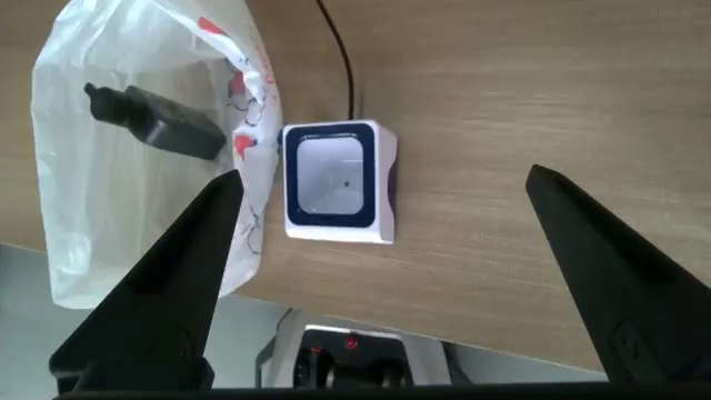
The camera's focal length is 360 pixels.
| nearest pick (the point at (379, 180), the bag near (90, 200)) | point at (379, 180) |
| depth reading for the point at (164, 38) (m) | 0.39 |
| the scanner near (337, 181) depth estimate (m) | 0.32 |
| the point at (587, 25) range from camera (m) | 0.32 |
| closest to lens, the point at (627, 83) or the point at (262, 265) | point at (627, 83) |
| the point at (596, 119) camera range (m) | 0.31 |
